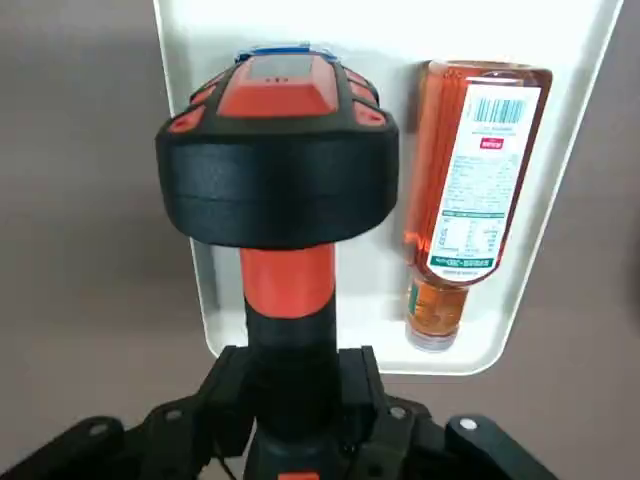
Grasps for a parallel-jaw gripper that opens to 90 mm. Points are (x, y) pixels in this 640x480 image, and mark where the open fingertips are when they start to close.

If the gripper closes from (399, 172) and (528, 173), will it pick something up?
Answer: Yes

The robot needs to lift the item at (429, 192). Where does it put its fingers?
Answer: [[387, 230], [517, 208]]

